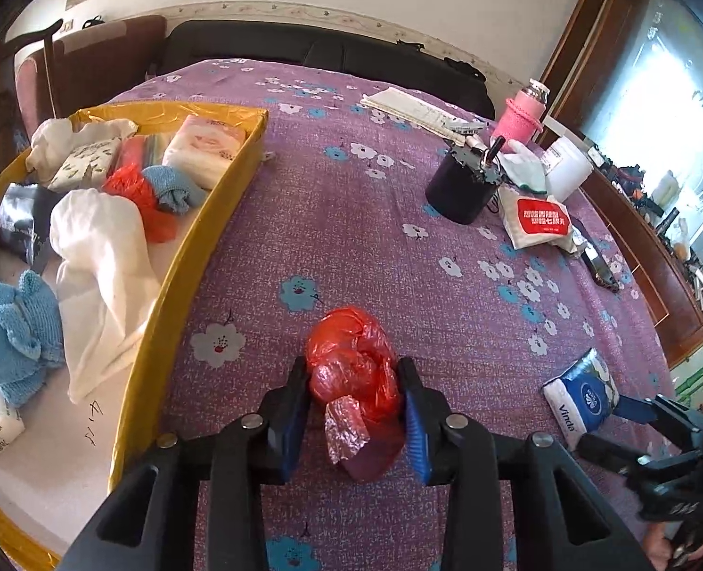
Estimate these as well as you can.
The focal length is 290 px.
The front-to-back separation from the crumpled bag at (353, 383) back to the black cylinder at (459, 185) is 13.0 cm.
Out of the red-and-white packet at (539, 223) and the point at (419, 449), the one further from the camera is the red-and-white packet at (539, 223).
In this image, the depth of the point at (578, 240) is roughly 29.5 cm.
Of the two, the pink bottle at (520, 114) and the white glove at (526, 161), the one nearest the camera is the white glove.
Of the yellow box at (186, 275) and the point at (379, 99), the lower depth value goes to the yellow box at (186, 275).
